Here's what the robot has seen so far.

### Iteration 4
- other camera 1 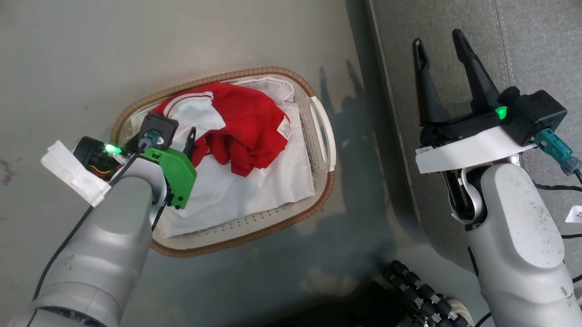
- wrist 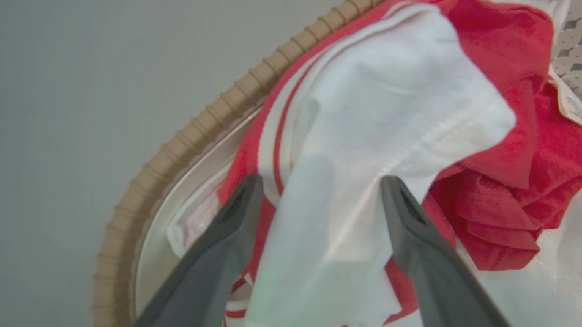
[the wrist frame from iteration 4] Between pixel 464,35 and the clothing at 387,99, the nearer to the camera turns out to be the clothing at 387,99.
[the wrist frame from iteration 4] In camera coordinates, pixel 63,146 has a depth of 26.6 centimeters.

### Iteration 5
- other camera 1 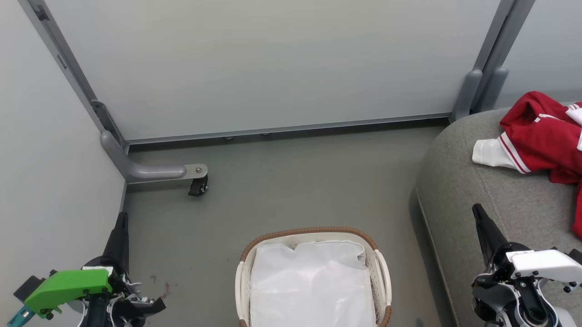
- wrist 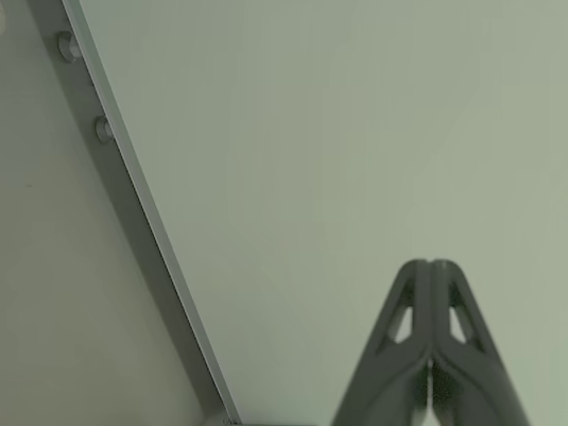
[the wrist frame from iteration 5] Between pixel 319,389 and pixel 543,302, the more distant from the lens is pixel 319,389.
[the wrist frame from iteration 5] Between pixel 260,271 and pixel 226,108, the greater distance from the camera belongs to pixel 260,271.
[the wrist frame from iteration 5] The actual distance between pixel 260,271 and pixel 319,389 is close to 25.5 centimeters.
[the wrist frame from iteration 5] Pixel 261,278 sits 78.9 centimeters from the camera.
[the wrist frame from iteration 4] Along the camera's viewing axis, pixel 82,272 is 25.4 centimeters out.
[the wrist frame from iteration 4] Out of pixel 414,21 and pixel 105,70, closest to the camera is pixel 414,21.
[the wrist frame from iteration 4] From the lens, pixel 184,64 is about 27.4 centimeters away.
